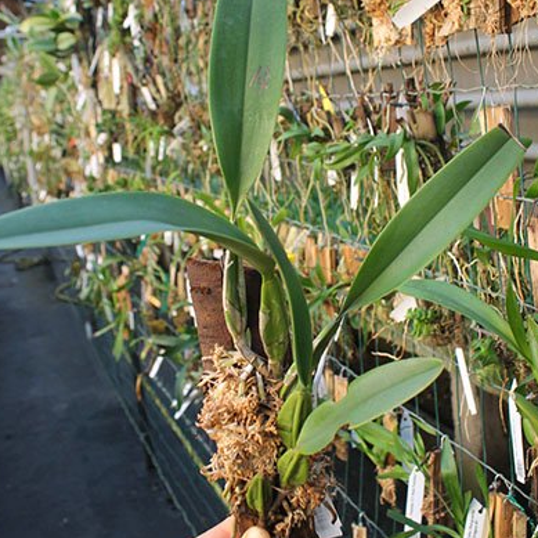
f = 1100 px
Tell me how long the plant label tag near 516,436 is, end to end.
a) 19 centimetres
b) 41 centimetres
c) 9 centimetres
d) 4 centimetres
c) 9 centimetres

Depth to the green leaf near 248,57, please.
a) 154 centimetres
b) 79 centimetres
b) 79 centimetres

